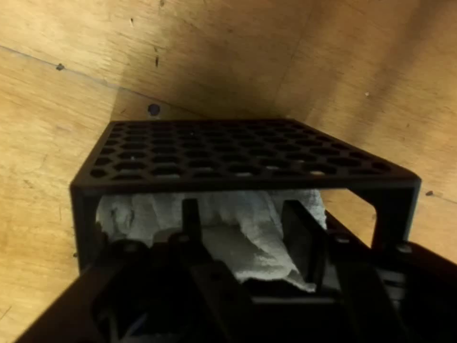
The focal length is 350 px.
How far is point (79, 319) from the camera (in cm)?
8.7
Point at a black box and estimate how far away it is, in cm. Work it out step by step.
Location: (243, 183)
Edge pixels: (70, 197), (418, 175)
Span in pixels = sqrt((418 - 70)**2 + (197 - 175)**2) = 349 px
Physical span ~ 13.0 cm
Distance from the camera = focal length * physical span / span in pixels = 350 * 13.0 / 349 = 13.0 cm
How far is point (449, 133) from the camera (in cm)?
27.2
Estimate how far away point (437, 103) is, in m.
0.263
